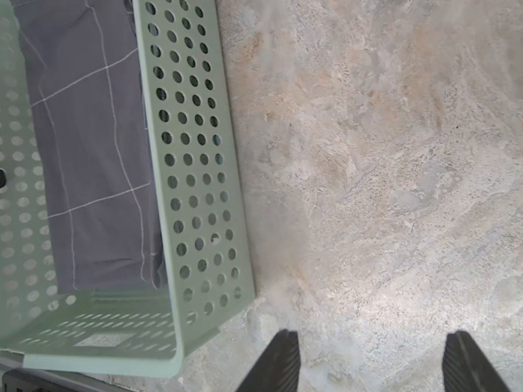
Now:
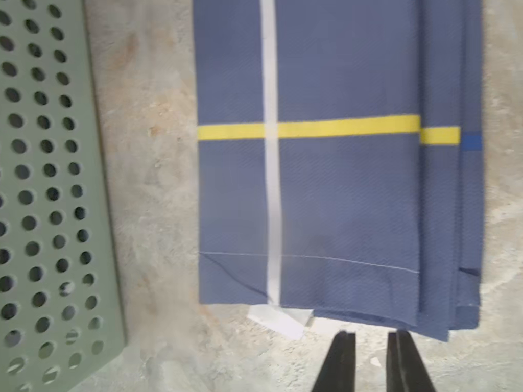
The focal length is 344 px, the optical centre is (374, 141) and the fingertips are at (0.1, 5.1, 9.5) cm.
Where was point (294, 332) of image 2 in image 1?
[379, 305]
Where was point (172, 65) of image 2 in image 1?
[290, 61]
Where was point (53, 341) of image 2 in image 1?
[209, 281]
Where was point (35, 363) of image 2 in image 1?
[199, 296]
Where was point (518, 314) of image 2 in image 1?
out of view
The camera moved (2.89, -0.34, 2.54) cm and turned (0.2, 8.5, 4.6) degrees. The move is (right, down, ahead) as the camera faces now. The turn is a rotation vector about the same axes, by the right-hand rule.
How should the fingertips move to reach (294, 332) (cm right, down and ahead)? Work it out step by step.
In image 1: (379, 305)
Lens distortion: small
Without the rotation = (379, 305) rotated by (-0.2, -8.5, -4.6) degrees = (341, 309)
Parallax in x = 341 - 294 = 47 px
Pixels from centre = 341 - 374 = -33 px
Depth = (focal length * move right - pixels from centre * move ahead) / parallax = (344 * 2.89 - (-33) * 2.54) / 47 = (994.16 - (-83.82)) / 47 = 1077.98 / 47 = 22.9 cm
Right of the camera ≈ -5.4 cm
Down from the camera ≈ 11.8 cm
Offset = (right, down, depth) - fingertips = (-5.4, 11.8, 22.9) - (0.1, 5.1, 9.5) = (-5.5, 6.7, 13.4) cm
Between the fingers? no
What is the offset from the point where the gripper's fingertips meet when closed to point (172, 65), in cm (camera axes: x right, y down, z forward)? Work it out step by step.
In image 1: (290, 61)
Lens distortion: small
Without the rotation = (290, 61) rotated by (-0.2, -8.5, -4.6) degrees = (227, 68)
Parallax in x = 227 - 172 = 55 px
Pixels from centre = 227 - 374 = -147 px
Depth = (focal length * move right - pixels from centre * move ahead) / parallax = (344 * 2.89 - (-147) * 2.54) / 55 = (994.16 - (-373.38)) / 55 = 1367.54 / 55 = 24.9 cm
Right of the camera ≈ -14.7 cm
Down from the camera ≈ -5.1 cm
Offset = (right, down, depth) - fingertips = (-14.7, -5.1, 24.9) - (0.1, 5.1, 9.5) = (-14.8, -10.2, 15.4) cm
Between the fingers? no
